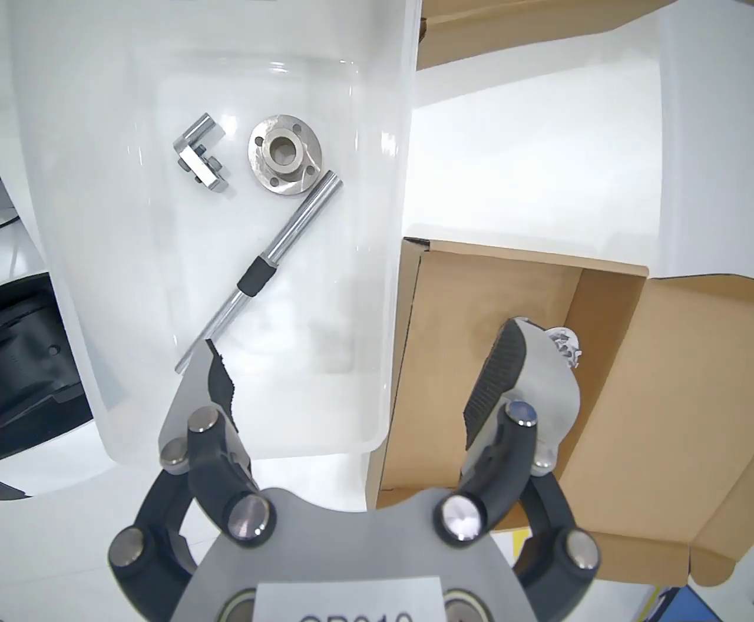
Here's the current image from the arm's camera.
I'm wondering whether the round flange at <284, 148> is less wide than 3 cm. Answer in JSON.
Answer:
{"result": false}
